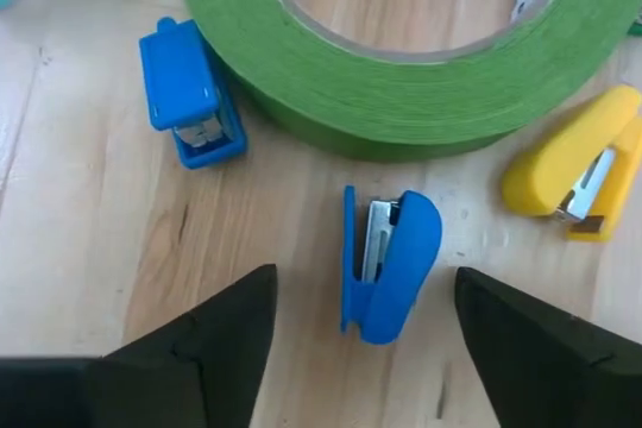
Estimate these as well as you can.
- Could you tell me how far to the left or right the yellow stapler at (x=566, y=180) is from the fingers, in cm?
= right: 4.8
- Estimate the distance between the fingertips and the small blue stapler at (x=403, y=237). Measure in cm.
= 2.1
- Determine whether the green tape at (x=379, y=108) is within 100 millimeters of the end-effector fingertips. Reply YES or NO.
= YES
